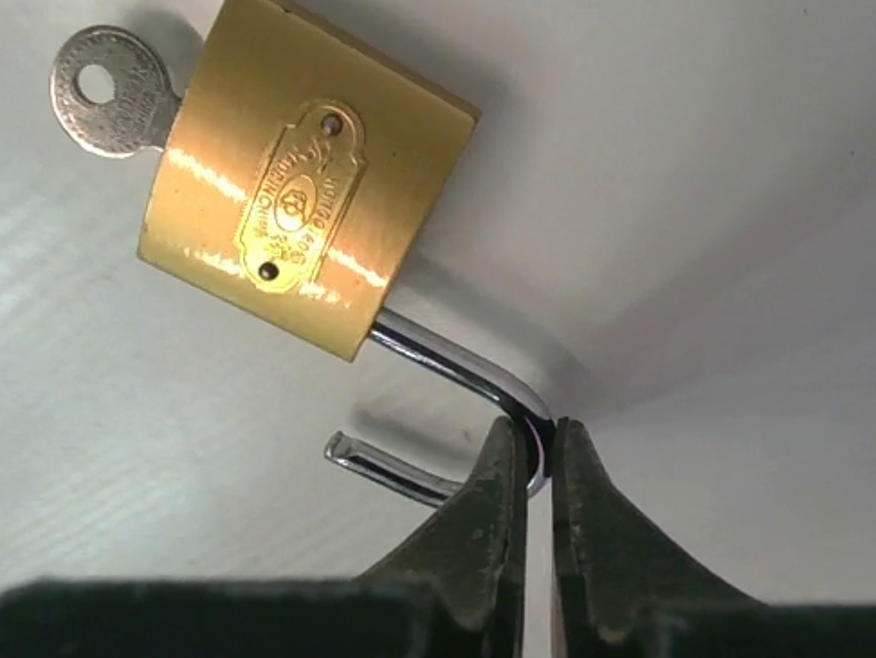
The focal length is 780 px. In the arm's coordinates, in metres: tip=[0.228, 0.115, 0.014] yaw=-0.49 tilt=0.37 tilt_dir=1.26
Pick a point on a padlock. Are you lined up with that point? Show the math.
Padlock: pixel (307, 137)
Going straight down, the gripper lands at: (545, 407)
Error right in the image ≈ -0.033 m
Error up in the image ≈ 0.060 m
Image right, in the arm's axes = (cos(yaw), sin(yaw)) = (cos(-0.49), sin(-0.49)) = (0.882, -0.471)
Image up, in the arm's axes = (-sin(yaw), cos(yaw)) = (0.471, 0.882)
Move = error right × image right + error up × image up = -0.033 × (0.882, -0.471) + 0.060 × (0.471, 0.882) = (-0.001, 0.068) m
Goal = tip + move = (0.228, 0.115) + (-0.001, 0.068) = (0.227, 0.183) m
Length of the move = √((-0.001)² + 0.068²) = 0.068 m
Lined up (within 0.02 m)? 0.068 ≥ 0.02, so no
